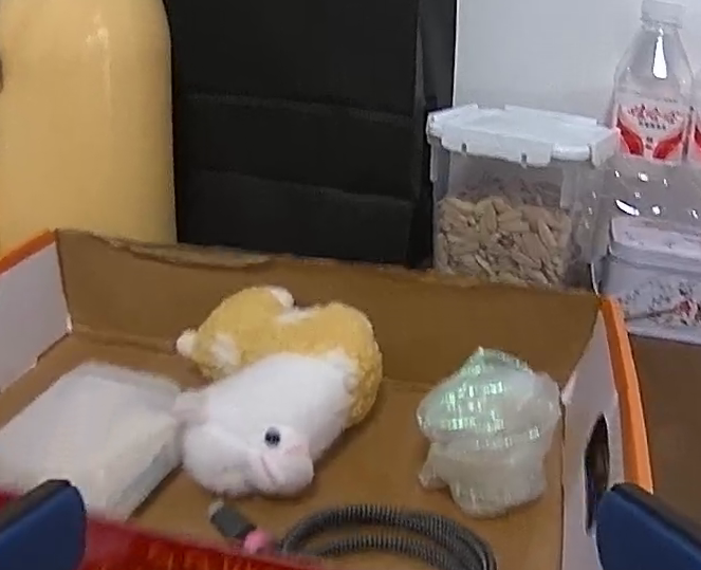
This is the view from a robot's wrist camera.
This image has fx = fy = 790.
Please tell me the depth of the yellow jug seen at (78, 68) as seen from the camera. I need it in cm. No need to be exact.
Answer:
48
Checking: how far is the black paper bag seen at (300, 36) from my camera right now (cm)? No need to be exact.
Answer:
56
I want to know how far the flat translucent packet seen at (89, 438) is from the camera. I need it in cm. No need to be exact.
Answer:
31
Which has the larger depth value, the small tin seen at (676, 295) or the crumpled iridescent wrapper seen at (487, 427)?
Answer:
small tin
